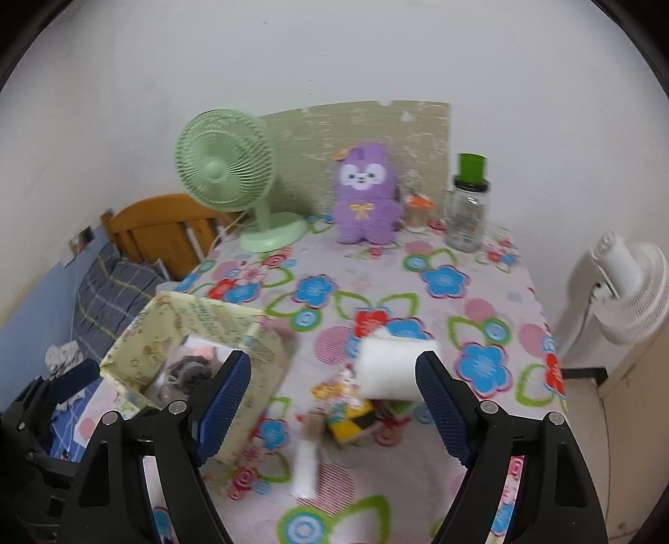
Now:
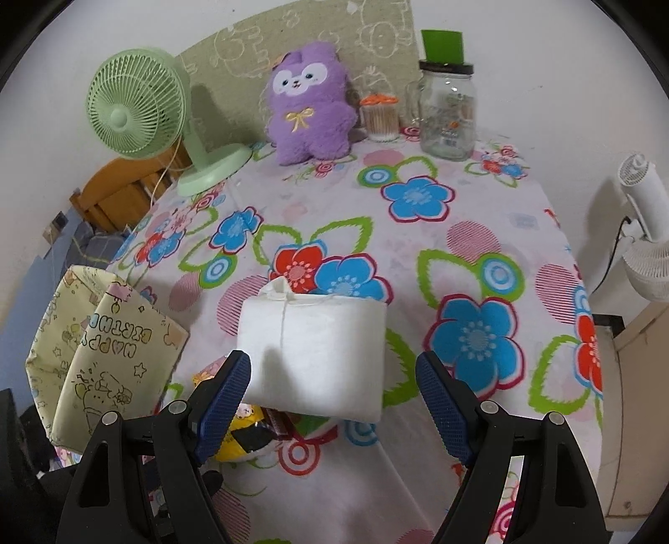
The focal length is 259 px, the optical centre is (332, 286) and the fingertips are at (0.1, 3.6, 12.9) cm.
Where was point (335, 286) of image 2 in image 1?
[400, 336]
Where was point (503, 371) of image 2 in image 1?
[498, 382]
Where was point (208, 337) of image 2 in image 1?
[311, 365]
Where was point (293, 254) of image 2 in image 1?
[367, 314]
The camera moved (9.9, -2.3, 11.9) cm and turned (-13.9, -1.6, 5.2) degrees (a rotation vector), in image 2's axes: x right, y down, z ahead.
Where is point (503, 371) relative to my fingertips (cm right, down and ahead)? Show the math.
In image 1: (498, 382)
Lens distortion: too large to triangulate
Depth ≈ 14.3 cm
Right of the camera ≈ 11.8 cm
Down from the camera ≈ 5.9 cm
From the fingertips = (right, down, depth) - fingertips = (11.8, 5.9, 14.3) - (0.1, 3.6, 12.9) = (11.7, 2.3, 1.4) cm
Between the fingers? no
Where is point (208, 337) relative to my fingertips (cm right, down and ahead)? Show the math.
In image 1: (311, 365)
Lens distortion: too large to triangulate
Depth ≈ 21.4 cm
Right of the camera ≈ -11.4 cm
Down from the camera ≈ 4.6 cm
From the fingertips = (right, down, depth) - fingertips = (-11.4, 4.6, 21.4) - (0.1, 3.6, 12.9) = (-11.5, 1.0, 8.5) cm
Between the fingers? no
